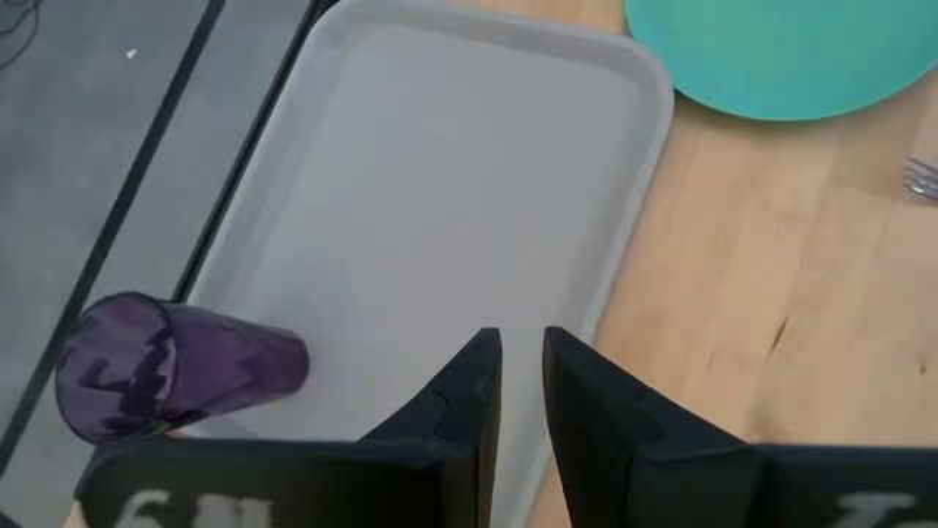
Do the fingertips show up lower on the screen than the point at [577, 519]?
no
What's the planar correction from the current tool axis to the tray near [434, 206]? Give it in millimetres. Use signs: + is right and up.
[-46, -39]
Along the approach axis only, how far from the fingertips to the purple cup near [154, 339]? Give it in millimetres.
188
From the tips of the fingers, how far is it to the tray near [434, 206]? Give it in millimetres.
335
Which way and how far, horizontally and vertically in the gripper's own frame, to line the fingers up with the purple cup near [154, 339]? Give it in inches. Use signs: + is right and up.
[-9.0, -3.9]
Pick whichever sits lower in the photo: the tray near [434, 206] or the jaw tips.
the jaw tips
